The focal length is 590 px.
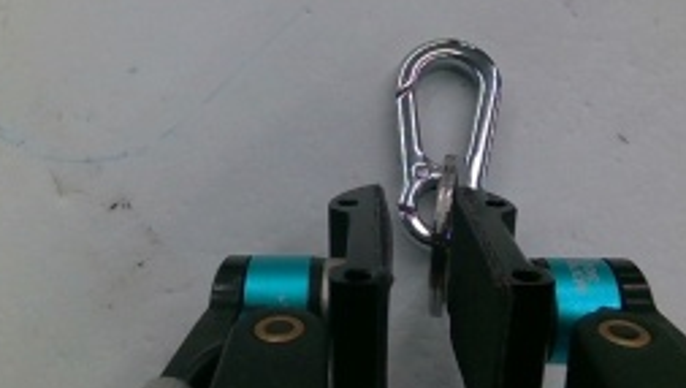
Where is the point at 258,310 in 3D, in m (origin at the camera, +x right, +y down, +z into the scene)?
(-0.010, 0.015, 0.074)

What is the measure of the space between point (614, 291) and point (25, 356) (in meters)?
0.113

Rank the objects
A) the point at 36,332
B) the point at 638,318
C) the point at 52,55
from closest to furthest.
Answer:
1. the point at 638,318
2. the point at 36,332
3. the point at 52,55

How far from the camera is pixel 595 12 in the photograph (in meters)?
0.139

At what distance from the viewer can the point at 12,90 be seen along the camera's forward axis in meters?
0.141

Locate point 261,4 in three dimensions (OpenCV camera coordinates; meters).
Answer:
(-0.020, -0.046, 0.144)

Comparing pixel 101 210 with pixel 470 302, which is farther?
pixel 101 210

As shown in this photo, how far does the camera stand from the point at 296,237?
0.126 m

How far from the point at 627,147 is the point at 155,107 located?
0.351 feet

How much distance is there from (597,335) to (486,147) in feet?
0.217

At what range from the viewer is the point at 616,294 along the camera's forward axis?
77 millimetres

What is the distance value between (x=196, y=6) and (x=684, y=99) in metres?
0.117

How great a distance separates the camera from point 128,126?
136 mm

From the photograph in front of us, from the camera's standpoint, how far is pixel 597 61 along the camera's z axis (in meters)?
0.135

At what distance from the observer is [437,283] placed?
11.7cm

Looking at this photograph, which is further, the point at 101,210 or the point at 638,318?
the point at 101,210

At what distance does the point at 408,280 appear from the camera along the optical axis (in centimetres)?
11.6

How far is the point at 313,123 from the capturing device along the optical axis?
0.439 feet

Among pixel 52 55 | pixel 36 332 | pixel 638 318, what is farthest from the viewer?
pixel 52 55

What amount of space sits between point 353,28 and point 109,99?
0.060 metres

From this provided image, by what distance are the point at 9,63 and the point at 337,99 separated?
8.0 cm

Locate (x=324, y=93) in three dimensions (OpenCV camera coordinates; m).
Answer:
(-0.004, -0.023, 0.136)

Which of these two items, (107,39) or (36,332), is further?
(107,39)
